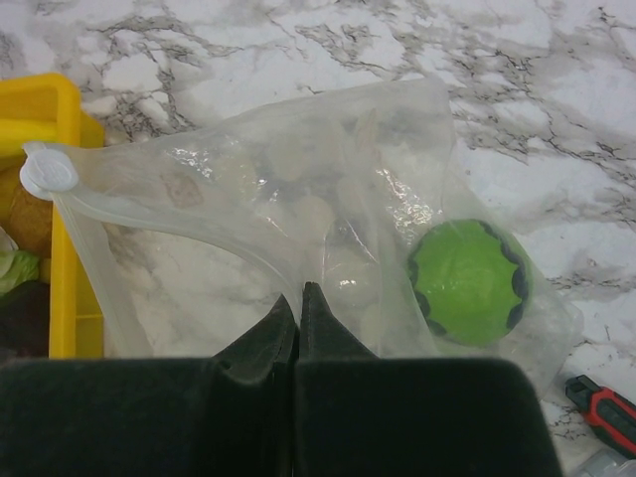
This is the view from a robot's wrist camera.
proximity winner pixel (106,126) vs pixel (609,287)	pixel (609,287)
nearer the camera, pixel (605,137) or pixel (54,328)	pixel (54,328)
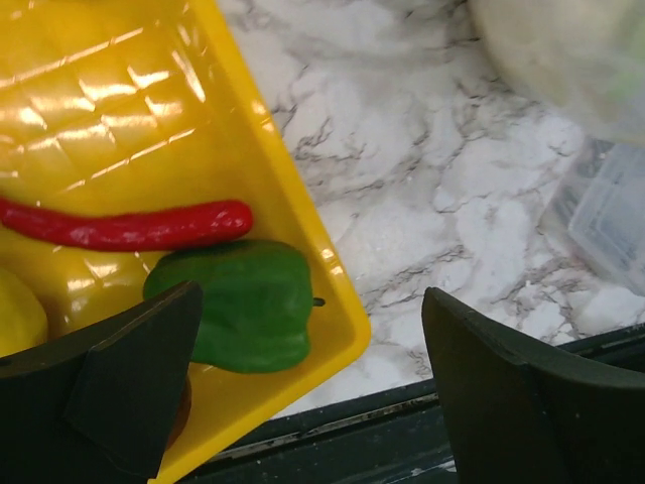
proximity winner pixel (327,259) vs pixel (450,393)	pixel (450,393)
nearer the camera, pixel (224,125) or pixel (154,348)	pixel (154,348)
